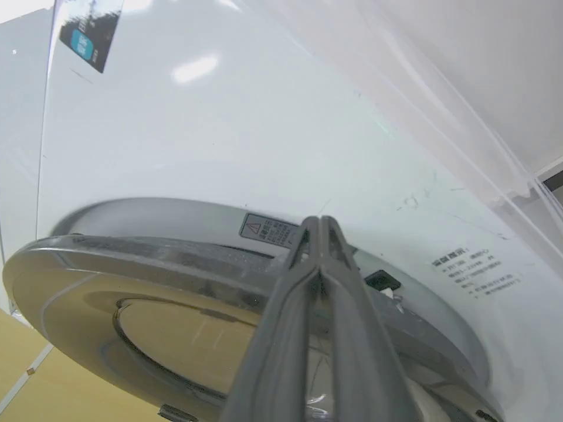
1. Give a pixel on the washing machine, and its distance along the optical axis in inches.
(233,118), 5.4in
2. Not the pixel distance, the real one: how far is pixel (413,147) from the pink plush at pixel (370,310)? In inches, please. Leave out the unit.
not in this picture
